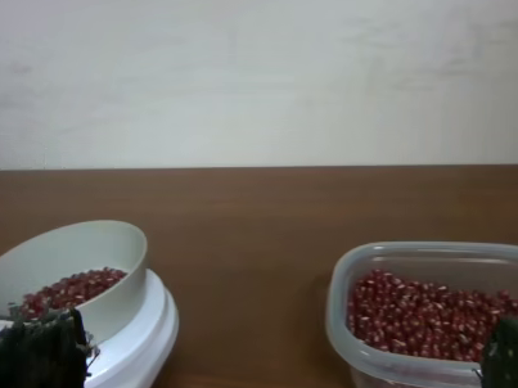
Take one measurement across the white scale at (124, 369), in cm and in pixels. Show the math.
True span ≈ 4.1 cm
Edge pixels: (112, 338), (161, 366)
Span in the image = √((161 − 112)² + (366 − 338)²) = 56 px
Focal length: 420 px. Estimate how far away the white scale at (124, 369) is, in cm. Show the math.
Depth = focal length × true span ÷ span in the image = 420 × 4.1 ÷ 56 = 30.7 cm
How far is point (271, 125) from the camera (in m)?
0.630
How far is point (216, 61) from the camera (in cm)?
60.0
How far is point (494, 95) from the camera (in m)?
0.561
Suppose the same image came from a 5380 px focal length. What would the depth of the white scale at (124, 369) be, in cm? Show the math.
Depth = focal length × true span ÷ span in the image = 5380 × 4.1 ÷ 56 = 393.9 cm
